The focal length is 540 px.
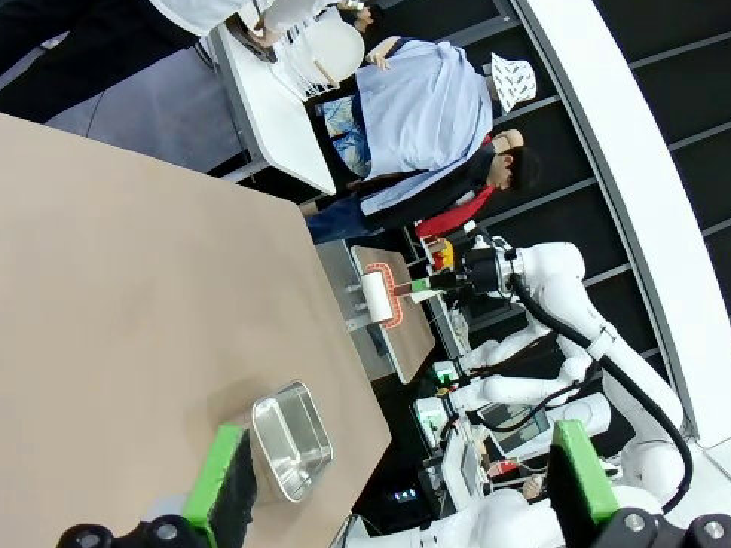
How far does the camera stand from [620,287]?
4115mm

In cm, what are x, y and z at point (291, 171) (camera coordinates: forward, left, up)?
(136.1, 18.9, 26.2)

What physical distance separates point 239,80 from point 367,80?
0.798m

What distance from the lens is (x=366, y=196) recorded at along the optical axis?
2.260 m

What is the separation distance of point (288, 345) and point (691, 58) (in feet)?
14.427

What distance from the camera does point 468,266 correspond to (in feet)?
3.486

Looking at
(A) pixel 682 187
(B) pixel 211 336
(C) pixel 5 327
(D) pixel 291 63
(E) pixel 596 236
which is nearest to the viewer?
(C) pixel 5 327

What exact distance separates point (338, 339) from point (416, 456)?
3.818 ft

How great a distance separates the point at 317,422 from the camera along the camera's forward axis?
0.732 meters

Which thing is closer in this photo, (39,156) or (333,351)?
(39,156)

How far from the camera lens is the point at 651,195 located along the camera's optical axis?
3.750 m

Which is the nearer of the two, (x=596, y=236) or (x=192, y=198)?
(x=192, y=198)

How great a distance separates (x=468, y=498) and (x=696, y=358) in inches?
105.65

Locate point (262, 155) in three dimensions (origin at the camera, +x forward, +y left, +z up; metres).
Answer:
(1.224, 0.242, 0.276)

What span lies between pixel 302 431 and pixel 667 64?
4380mm

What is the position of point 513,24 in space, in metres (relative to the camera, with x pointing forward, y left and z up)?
(4.119, -1.224, 2.118)

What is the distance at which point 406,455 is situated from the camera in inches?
82.08

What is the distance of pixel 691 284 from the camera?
3.705 m

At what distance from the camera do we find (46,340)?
0.399 metres

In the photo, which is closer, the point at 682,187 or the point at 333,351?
the point at 333,351

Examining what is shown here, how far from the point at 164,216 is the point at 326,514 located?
474 millimetres

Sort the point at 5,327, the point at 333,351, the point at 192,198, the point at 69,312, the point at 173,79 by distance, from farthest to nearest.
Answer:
the point at 173,79, the point at 333,351, the point at 192,198, the point at 69,312, the point at 5,327

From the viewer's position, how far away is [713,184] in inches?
145.16
